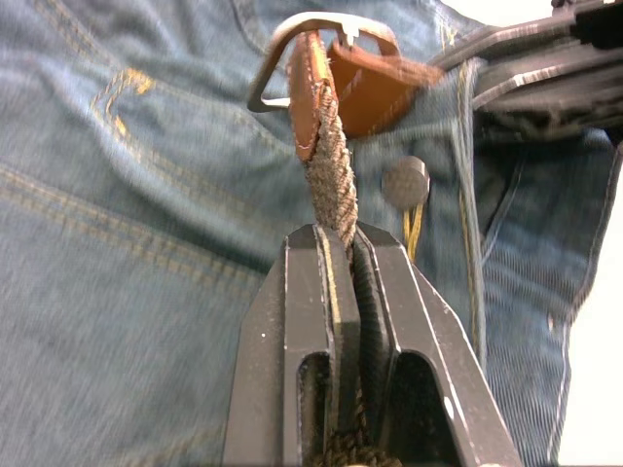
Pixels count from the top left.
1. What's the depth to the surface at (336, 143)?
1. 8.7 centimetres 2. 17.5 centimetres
1
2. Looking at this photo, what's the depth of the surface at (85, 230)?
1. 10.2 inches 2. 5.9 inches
2
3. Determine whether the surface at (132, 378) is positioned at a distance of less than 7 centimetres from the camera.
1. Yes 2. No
2
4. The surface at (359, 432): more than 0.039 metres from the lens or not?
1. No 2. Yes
2
